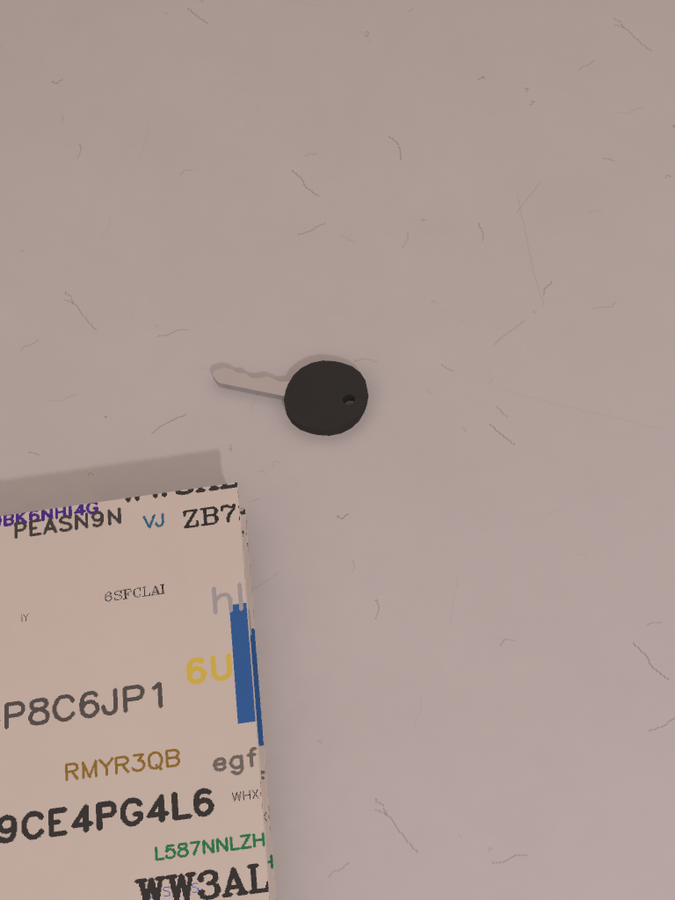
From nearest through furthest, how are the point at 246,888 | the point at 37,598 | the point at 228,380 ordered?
the point at 246,888
the point at 37,598
the point at 228,380

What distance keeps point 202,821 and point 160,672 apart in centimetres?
5.1

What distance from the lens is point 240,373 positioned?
2.466 feet

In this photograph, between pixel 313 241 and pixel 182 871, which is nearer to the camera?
pixel 182 871

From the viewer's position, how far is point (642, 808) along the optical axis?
2.148ft

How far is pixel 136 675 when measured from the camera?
67.9cm

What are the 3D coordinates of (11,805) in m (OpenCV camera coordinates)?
(-0.095, 0.103, 0.660)

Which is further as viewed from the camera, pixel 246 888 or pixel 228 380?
pixel 228 380

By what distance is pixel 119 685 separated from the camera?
0.678 meters

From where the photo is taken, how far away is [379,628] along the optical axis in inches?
27.44

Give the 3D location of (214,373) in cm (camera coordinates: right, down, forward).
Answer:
(-4.1, -2.6, 75.3)

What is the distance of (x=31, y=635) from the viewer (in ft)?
2.266

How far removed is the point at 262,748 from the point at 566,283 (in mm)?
193

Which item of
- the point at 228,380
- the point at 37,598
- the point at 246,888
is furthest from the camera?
the point at 228,380

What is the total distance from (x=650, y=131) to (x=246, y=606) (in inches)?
9.18

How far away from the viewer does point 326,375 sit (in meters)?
0.746

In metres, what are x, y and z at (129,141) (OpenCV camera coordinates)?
(-0.075, -0.111, 0.817)

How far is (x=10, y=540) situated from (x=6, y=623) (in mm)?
30

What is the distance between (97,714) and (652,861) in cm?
16.8

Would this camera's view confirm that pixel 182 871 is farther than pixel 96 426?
No

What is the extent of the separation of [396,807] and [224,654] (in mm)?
69

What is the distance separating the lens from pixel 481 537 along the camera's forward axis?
0.710 metres

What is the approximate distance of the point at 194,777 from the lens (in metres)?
0.658
